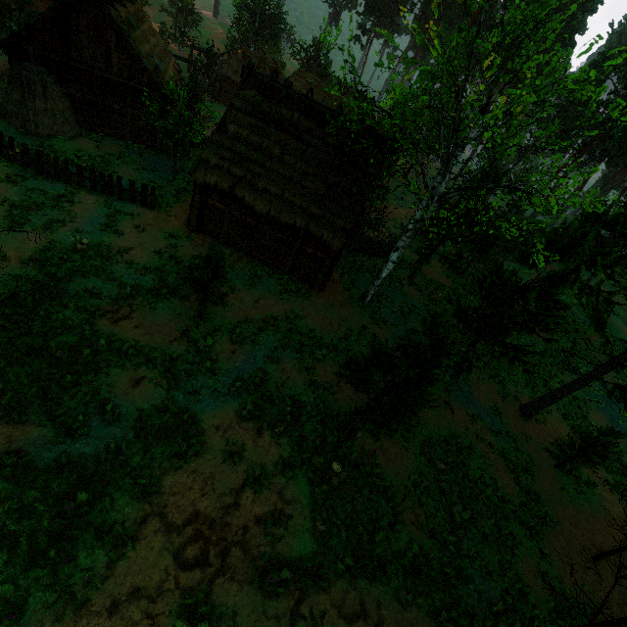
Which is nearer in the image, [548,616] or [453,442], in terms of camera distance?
[548,616]

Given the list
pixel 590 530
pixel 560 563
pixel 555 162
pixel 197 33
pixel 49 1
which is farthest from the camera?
pixel 197 33

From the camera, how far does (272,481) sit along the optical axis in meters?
9.49

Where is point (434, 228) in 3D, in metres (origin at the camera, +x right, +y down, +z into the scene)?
(5.95, -4.17, 15.41)

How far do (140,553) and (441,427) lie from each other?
38.9ft

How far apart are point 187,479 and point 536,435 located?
19.0 m

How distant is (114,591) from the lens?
6.16 m

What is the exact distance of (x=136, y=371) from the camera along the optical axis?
10367 millimetres

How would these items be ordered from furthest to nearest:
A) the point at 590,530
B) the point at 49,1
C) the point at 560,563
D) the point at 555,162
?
the point at 49,1 → the point at 590,530 → the point at 560,563 → the point at 555,162

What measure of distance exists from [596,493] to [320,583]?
55.8 feet

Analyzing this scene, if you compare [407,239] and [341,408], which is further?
[407,239]

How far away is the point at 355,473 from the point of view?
1067 cm

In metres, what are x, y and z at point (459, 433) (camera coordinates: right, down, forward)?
(6.60, 5.41, 14.13)

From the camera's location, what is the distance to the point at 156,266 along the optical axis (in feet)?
47.8

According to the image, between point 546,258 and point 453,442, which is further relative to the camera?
point 453,442

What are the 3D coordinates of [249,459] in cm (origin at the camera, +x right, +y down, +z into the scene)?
(-198, 453, 969)

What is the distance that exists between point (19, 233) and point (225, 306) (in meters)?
8.82

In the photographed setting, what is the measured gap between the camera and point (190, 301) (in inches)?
544

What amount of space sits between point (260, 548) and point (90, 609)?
3665 mm

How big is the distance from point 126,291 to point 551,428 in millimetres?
24360

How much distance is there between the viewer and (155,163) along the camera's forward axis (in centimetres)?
2184

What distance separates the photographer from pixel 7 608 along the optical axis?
5.41 metres

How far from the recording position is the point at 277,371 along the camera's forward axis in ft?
42.1
